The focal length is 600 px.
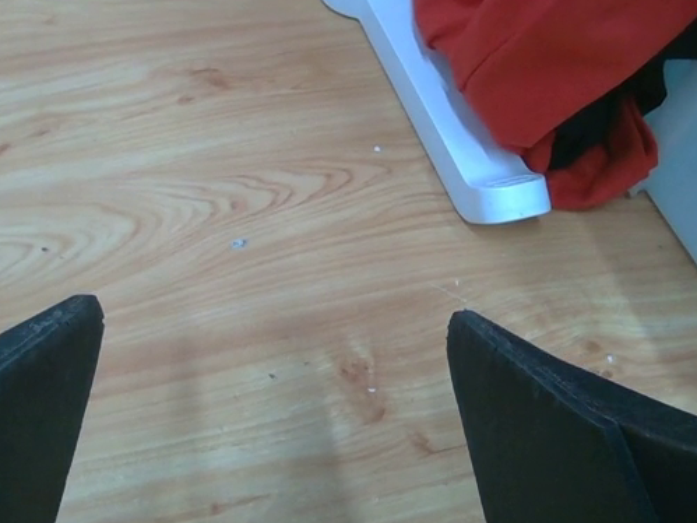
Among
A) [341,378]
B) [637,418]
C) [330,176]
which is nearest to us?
[637,418]

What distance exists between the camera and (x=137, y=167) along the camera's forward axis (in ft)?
0.923

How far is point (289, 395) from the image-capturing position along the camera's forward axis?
229 mm

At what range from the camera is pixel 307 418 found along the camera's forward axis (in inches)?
8.84

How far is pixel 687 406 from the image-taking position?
236mm

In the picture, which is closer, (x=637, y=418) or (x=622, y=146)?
(x=637, y=418)

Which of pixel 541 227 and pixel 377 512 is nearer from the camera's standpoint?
pixel 377 512

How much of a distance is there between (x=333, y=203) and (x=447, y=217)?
0.051 m

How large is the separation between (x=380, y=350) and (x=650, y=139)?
0.444 ft

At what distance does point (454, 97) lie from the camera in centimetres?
28.3

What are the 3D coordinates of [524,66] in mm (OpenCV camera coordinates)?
(61, -69, 219)

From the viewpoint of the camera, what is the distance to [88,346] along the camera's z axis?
137 mm

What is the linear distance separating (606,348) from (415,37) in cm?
17.0

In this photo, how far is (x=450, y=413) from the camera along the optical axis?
0.229m

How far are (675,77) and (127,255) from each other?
0.235m

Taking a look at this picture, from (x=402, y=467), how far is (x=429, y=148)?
14.5cm

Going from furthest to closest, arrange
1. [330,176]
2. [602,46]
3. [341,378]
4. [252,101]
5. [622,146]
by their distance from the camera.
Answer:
[252,101] → [330,176] → [622,146] → [341,378] → [602,46]

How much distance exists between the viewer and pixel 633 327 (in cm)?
25.1

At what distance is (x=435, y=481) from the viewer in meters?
0.216

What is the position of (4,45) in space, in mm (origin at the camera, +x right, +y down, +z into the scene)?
(-199, -125, 323)

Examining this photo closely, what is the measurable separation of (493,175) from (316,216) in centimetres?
7.7

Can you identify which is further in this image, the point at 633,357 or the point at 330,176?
the point at 330,176

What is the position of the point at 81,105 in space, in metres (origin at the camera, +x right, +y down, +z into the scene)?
(-0.140, -0.082, 0.300)
